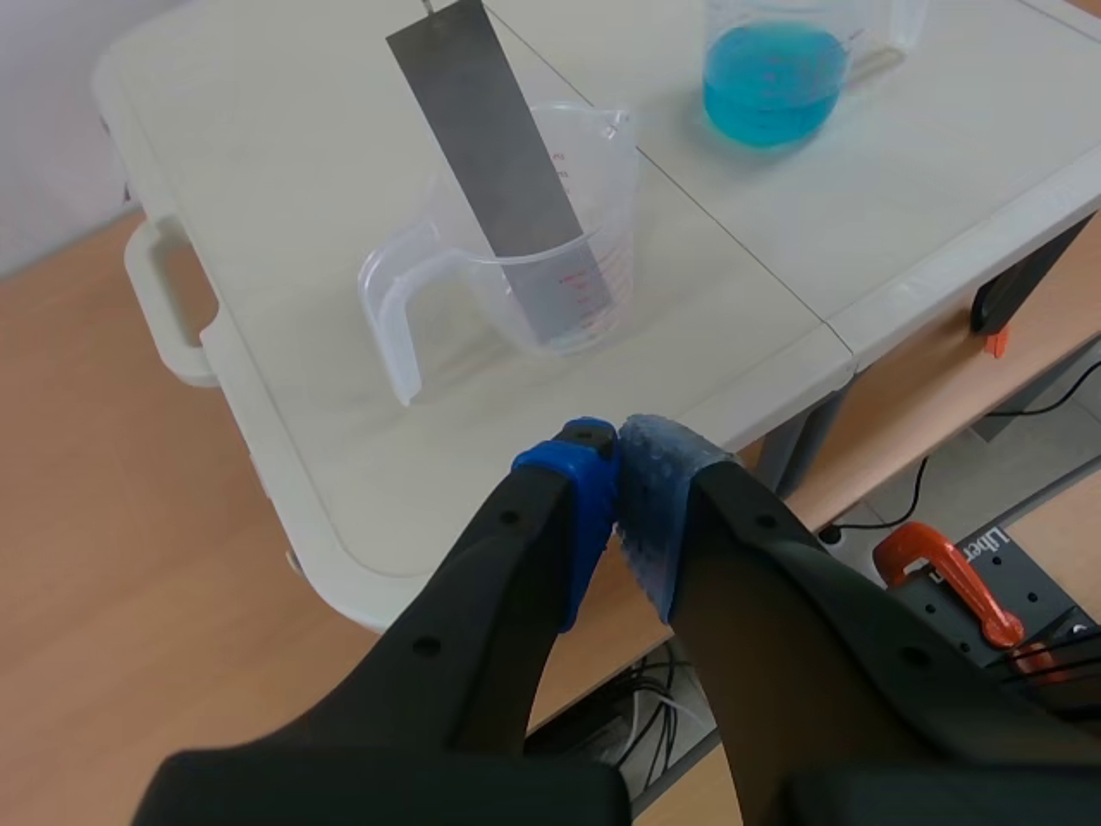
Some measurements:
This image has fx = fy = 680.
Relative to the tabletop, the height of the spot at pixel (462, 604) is 0.21 metres.
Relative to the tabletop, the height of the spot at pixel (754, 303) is 0.00 metres.
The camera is 0.29 metres above the tabletop.
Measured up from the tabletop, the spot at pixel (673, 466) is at 0.18 metres.
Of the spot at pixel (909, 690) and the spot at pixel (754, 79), the spot at pixel (754, 79) is lower.
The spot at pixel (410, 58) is 0.11 metres above the tabletop.
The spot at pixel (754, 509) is 0.20 metres above the tabletop.
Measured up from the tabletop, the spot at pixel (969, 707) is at 0.22 metres.
